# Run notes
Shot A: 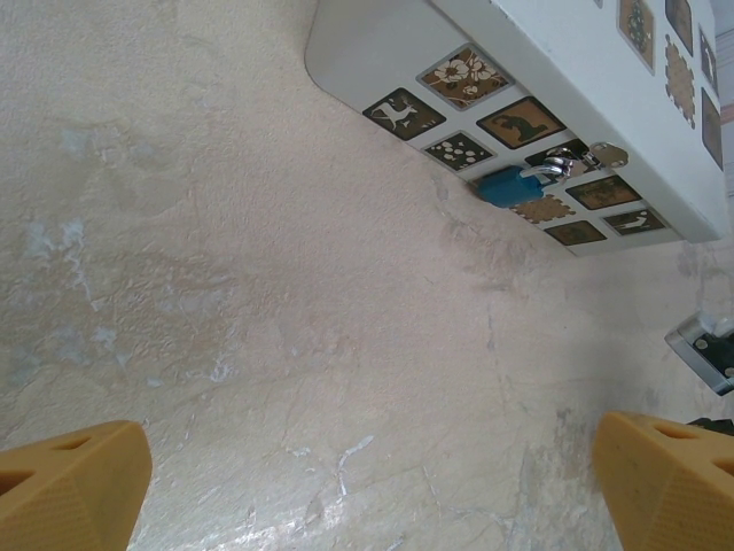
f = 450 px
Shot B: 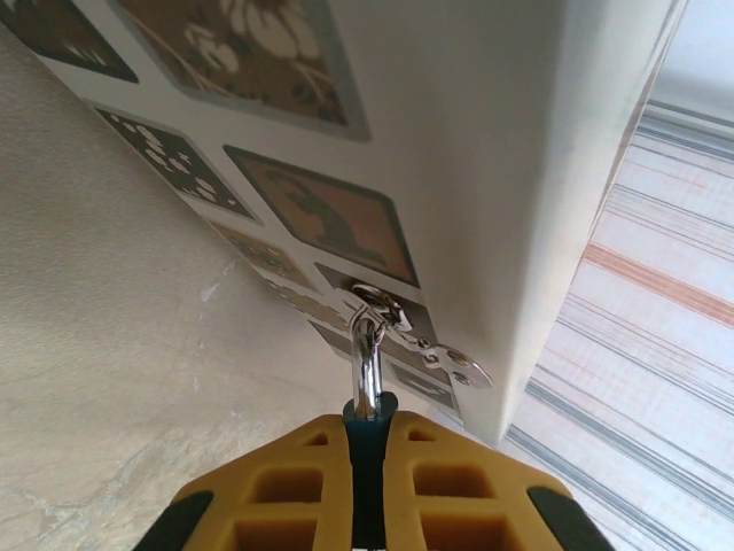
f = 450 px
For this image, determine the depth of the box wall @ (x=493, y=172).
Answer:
47 mm
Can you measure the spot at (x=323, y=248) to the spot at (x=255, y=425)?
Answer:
180 mm
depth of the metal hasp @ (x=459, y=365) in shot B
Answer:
102 mm
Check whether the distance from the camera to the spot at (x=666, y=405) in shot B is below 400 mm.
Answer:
No
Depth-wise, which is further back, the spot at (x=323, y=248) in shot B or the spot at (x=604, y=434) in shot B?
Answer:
The spot at (x=604, y=434) in shot B
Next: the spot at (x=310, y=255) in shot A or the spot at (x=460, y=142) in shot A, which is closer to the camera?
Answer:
The spot at (x=310, y=255) in shot A
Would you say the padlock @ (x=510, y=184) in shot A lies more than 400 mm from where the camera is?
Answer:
No
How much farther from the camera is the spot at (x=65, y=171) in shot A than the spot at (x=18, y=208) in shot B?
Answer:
33 mm
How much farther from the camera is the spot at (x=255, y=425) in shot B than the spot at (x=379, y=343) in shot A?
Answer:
40 mm
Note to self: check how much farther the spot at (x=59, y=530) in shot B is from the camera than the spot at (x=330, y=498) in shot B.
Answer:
99 mm
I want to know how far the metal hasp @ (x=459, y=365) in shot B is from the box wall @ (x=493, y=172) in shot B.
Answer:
64 mm
